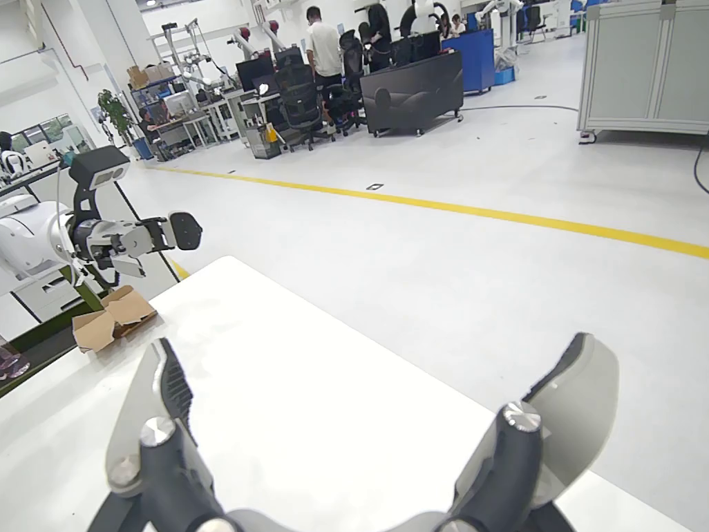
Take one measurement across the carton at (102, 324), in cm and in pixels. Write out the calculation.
Actual size ≈ 13.8 cm
Endpoints: (77, 342), (142, 297)
Apparent size = √((142 - 77)² + (342 - 297)²) = 79 px
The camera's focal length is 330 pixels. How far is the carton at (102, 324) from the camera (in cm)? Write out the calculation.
Depth = focal length × actual size / apparent size = 330 × 13.8 / 79 = 57.6 cm
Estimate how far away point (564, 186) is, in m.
1.981
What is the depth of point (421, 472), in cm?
32.0
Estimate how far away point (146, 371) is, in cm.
9.8
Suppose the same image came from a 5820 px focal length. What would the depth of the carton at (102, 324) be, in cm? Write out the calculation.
Depth = focal length × actual size / apparent size = 5820 × 13.8 / 79 = 1016.7 cm
